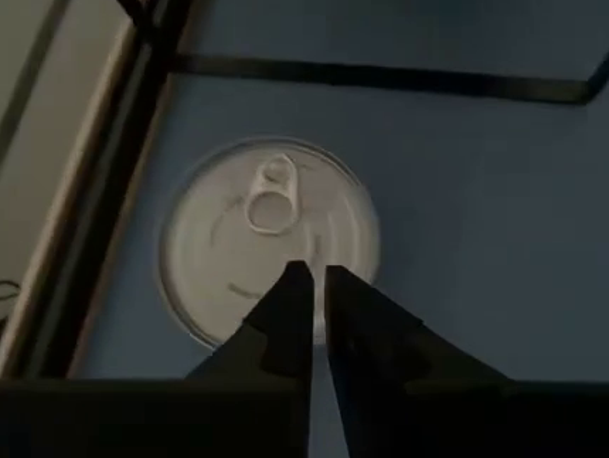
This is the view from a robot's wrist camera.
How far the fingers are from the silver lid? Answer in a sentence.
The separation between the fingertips and the silver lid measures 7.3 cm.
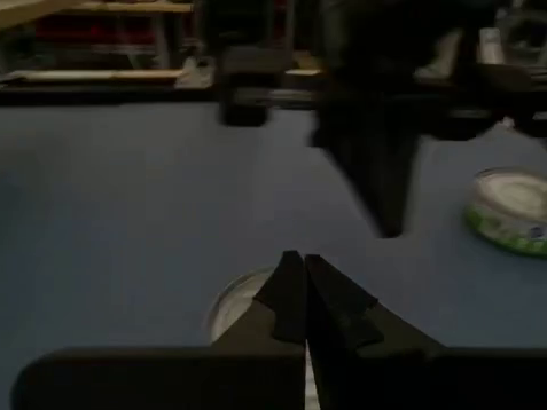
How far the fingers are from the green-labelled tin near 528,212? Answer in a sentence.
The separation between the fingertips and the green-labelled tin measures 23.7 cm.
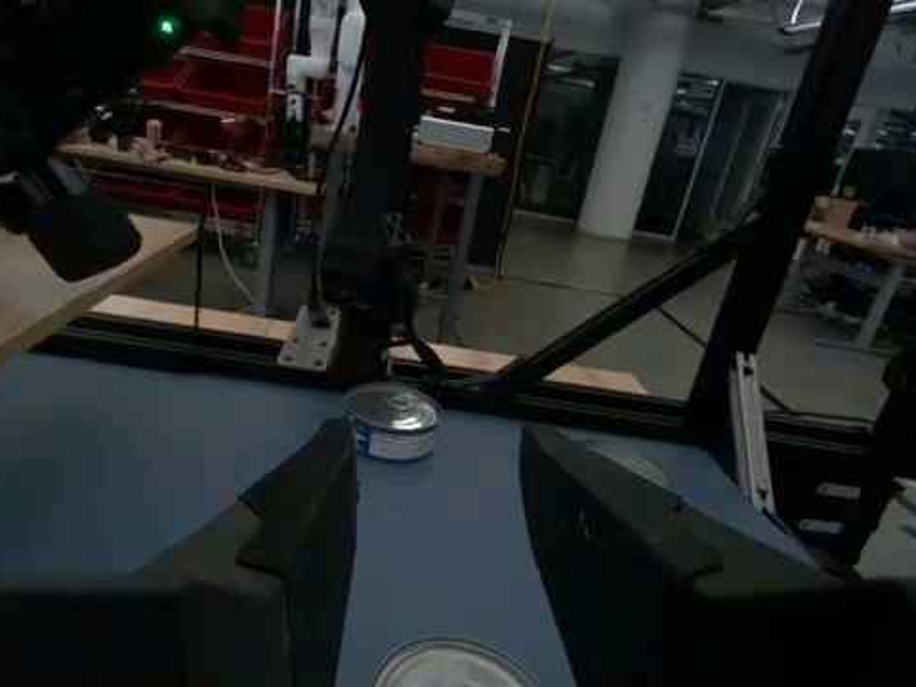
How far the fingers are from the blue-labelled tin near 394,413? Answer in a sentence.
The separation between the fingertips and the blue-labelled tin near 394,413 measures 42.3 cm.
